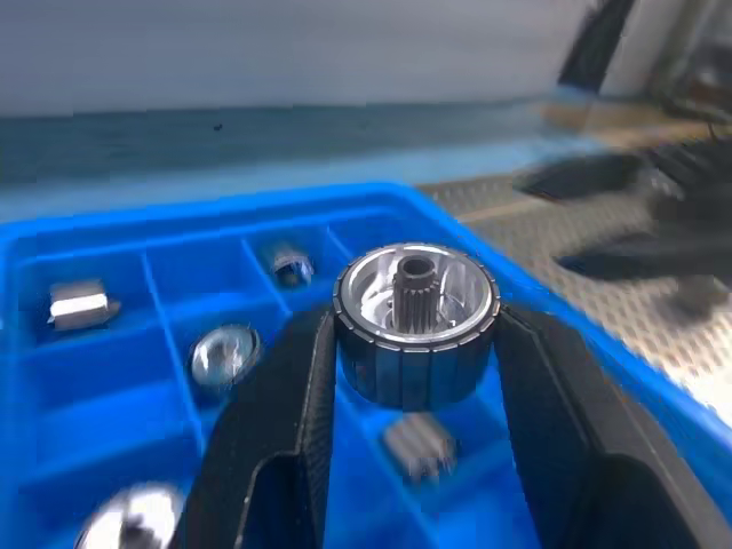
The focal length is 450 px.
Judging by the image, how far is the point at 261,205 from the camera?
0.26m

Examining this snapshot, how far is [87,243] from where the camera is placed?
0.22m

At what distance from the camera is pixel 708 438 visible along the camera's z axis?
0.532 ft

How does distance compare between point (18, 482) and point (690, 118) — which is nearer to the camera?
point (18, 482)

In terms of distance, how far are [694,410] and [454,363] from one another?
13.7cm

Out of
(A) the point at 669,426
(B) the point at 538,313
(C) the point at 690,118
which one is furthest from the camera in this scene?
(C) the point at 690,118

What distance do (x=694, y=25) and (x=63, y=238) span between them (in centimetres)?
117.7

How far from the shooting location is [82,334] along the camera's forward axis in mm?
211

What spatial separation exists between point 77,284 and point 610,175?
26.4 centimetres

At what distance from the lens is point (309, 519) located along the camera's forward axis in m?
0.07

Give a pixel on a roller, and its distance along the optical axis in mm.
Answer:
(415, 323), 98 mm

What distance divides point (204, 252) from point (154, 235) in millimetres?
27

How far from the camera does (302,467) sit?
2.38 inches

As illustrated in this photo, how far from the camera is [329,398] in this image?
0.08 m

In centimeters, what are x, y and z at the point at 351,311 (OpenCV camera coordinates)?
(-0.3, 0.7, 9.6)

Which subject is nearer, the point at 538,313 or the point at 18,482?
the point at 538,313

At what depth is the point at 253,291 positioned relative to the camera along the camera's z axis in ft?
0.81

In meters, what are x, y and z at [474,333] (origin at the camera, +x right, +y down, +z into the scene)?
(0.022, 0.011, 0.091)
